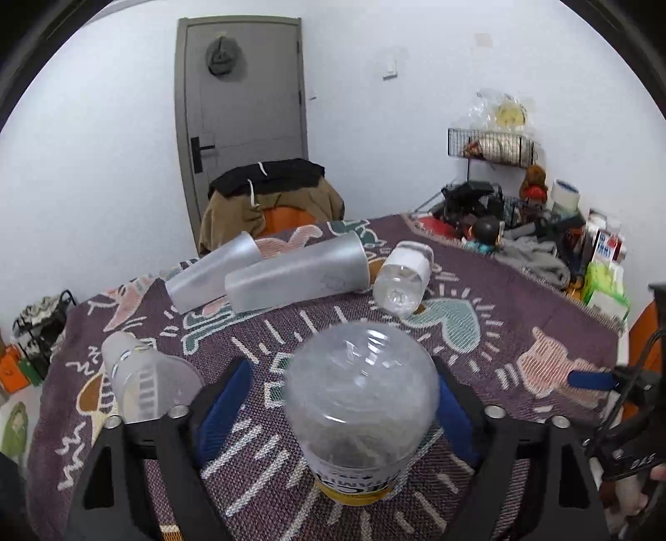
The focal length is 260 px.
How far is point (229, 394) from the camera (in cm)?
8.3
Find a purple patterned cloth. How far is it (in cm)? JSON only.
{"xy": [510, 337], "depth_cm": 25.8}
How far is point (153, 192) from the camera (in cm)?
117.3
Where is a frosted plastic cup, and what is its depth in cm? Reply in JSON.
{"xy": [329, 267], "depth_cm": 31.8}
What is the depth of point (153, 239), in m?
1.289
